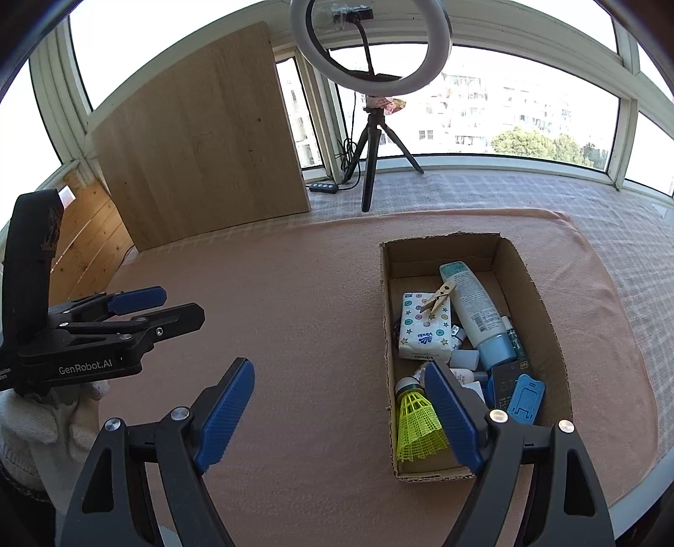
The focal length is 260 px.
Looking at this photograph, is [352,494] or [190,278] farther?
[190,278]

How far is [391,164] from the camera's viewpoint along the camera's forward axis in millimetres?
546

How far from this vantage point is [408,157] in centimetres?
48.1

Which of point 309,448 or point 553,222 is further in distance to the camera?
point 553,222

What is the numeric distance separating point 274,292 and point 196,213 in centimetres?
32.4

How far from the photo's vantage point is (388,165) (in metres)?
0.547

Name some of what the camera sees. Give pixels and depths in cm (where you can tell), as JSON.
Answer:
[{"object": "pale blue cap", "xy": [496, 351], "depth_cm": 22.6}, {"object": "white knitted glove", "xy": [38, 421]}, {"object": "open brown cardboard box", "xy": [528, 301], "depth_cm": 23.5}, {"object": "yellow-green shuttlecock", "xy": [415, 425], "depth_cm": 18.1}, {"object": "checked cloth", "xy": [590, 198]}, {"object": "salmon-pink blanket", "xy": [295, 295], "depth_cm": 36.9}]

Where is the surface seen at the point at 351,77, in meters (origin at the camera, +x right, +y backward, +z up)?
(0.021, -0.323, 0.358)

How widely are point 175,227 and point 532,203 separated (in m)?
0.824

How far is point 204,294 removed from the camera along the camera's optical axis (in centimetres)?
41.3

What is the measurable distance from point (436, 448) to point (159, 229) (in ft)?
2.395

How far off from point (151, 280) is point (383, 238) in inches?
20.28

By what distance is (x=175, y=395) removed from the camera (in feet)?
0.979

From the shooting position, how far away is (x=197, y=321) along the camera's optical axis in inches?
6.28

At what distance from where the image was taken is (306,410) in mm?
262

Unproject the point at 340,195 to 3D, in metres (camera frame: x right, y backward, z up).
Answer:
(0.004, -0.521, 0.204)

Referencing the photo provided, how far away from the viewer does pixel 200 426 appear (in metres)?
0.065

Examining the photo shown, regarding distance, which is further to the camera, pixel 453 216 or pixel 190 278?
pixel 190 278
